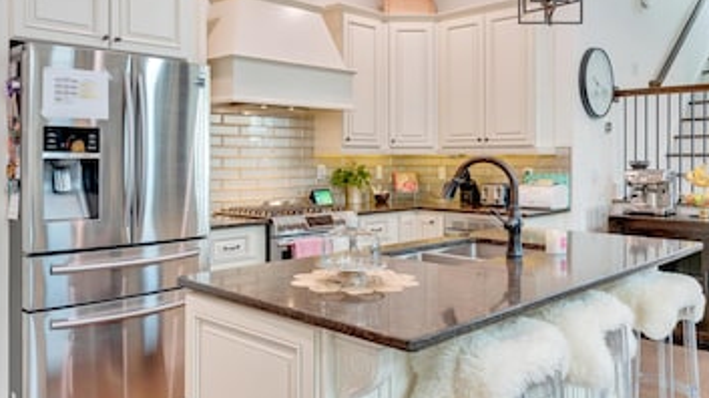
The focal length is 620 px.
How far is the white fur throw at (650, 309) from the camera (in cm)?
242.0
